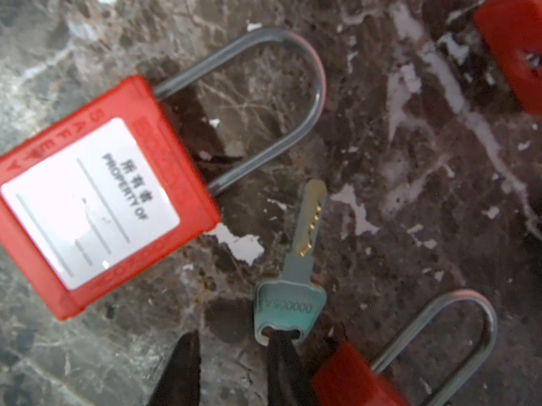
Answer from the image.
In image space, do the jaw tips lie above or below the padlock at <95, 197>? Below
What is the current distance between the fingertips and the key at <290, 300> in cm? About 2.6 centimetres
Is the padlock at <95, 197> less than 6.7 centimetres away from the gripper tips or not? Yes
